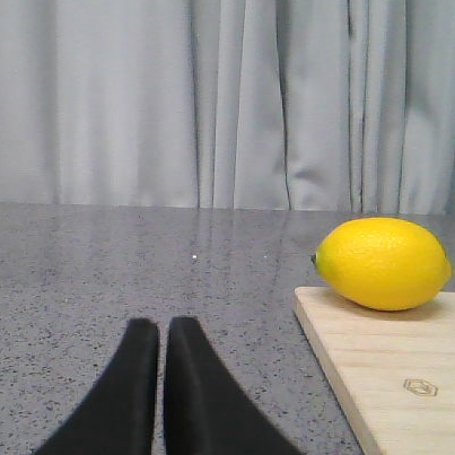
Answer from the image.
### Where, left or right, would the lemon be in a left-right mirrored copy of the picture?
Left.

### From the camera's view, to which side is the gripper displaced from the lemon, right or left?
Left.

